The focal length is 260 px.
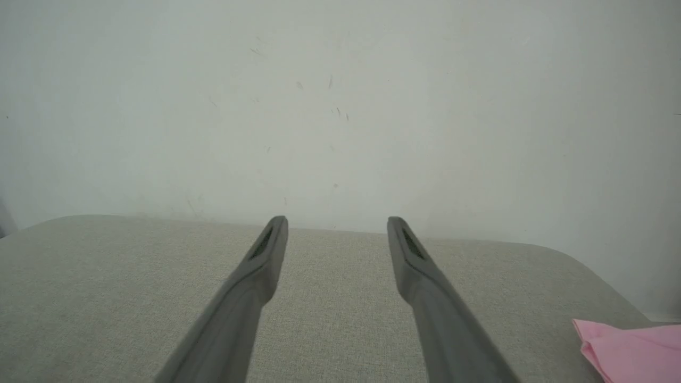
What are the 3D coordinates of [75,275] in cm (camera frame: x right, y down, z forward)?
(-36.4, 8.7, 34.2)

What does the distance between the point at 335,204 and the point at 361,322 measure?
1.223 feet

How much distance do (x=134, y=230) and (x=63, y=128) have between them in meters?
0.462

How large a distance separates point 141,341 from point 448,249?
427 millimetres

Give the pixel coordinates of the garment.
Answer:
(633,348)

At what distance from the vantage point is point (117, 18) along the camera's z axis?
52.2 cm

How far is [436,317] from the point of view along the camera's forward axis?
0.069 meters

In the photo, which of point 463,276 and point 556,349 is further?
point 463,276

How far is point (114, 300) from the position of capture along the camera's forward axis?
298 millimetres

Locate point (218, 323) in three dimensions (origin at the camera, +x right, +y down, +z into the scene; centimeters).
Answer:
(-3.1, 2.8, 6.5)

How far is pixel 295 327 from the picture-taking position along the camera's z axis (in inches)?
10.66

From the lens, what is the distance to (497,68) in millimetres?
464

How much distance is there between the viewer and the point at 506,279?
36.0 cm

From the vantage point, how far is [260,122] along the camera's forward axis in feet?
1.868

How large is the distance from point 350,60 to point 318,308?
1.468 ft

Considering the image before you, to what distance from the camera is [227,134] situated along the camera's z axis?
0.593m

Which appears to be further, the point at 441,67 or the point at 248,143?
the point at 248,143
